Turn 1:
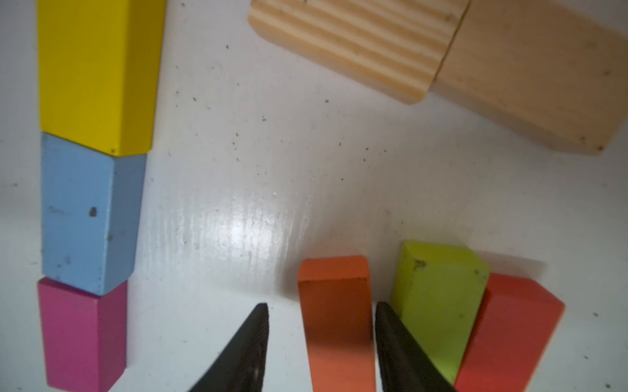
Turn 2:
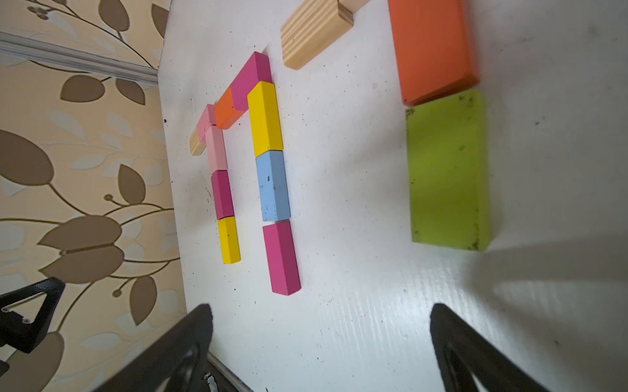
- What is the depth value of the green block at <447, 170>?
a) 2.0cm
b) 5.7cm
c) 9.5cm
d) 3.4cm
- c) 9.5cm
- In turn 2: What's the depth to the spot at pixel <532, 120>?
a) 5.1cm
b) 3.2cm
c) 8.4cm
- c) 8.4cm
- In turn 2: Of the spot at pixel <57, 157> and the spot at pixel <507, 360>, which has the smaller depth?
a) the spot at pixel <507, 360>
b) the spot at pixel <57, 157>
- a) the spot at pixel <507, 360>
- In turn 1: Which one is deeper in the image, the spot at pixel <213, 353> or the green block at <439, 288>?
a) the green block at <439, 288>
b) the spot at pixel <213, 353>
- b) the spot at pixel <213, 353>
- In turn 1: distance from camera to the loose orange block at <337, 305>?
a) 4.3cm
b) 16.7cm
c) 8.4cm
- c) 8.4cm
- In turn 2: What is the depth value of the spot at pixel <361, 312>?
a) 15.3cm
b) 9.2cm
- a) 15.3cm
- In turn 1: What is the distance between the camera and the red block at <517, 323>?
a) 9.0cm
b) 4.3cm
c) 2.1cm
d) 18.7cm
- a) 9.0cm
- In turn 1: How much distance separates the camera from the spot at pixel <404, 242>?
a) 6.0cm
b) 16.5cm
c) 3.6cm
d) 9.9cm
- d) 9.9cm
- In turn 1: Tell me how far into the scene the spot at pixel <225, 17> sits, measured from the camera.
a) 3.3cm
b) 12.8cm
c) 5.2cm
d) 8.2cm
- d) 8.2cm
